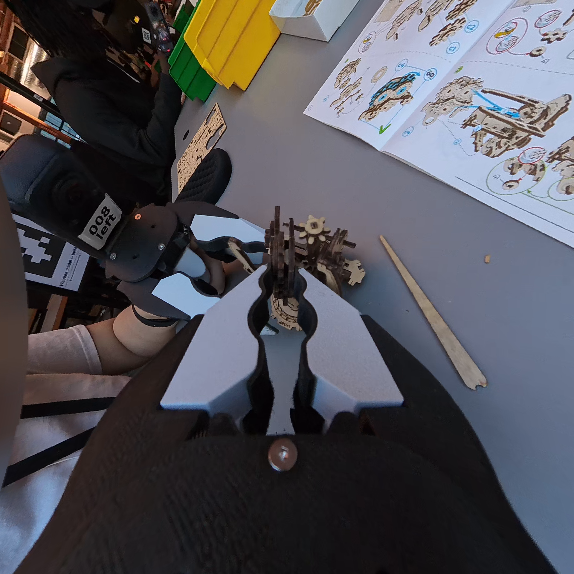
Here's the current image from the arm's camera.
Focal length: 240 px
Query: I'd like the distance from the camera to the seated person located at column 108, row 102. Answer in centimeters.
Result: Approx. 85.5 cm
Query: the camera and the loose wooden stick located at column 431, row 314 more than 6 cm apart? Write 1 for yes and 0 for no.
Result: 1
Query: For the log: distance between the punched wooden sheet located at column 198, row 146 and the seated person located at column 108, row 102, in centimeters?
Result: Approx. 62.5 cm
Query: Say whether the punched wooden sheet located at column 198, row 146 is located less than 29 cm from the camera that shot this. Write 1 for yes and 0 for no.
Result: 0
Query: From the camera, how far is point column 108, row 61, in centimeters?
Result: Approx. 92.3 cm
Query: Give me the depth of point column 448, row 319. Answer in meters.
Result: Approx. 0.132 m
